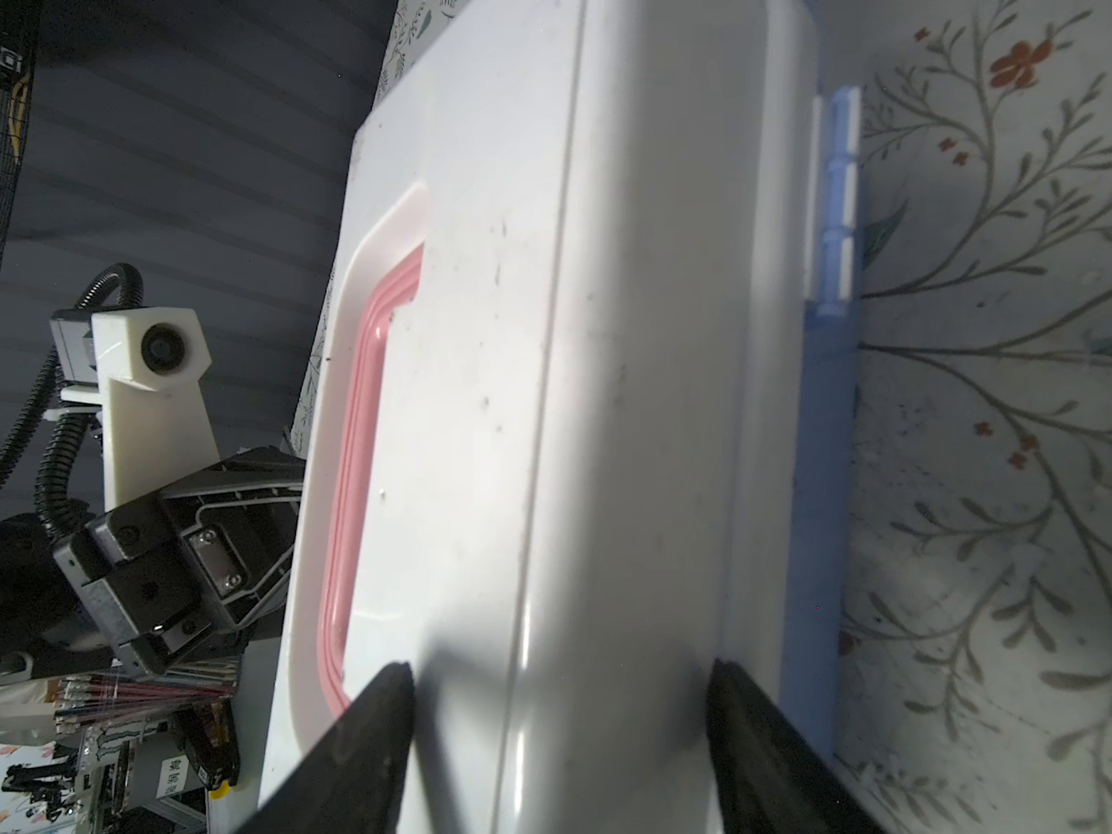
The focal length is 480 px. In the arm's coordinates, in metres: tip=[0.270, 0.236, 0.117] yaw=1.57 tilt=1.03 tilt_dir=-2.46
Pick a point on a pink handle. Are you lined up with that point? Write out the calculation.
Pink handle: pixel (371, 342)
Going straight down, the gripper lands at: (558, 690)
Gap right in the picture: about -0.070 m
Gap up in the picture: about 0.086 m
Picture right, in the arm's axes = (cos(yaw), sin(yaw)) = (cos(1.57), sin(1.57)) = (0.001, 1.000)
Picture up, in the arm's axes = (-sin(yaw), cos(yaw)) = (-1.000, 0.001)
Move = gap right * picture right + gap up * picture up = -0.070 * (0.001, 1.000) + 0.086 * (-1.000, 0.001) = (-0.086, -0.070) m
Target = tip + move = (0.270, 0.236) + (-0.086, -0.070) = (0.184, 0.166) m
Length of the move = sqrt((-0.086)^2 + (-0.070)^2) = 0.111 m
Lined up (within 0.02 m)? 0.111 >= 0.02, so no
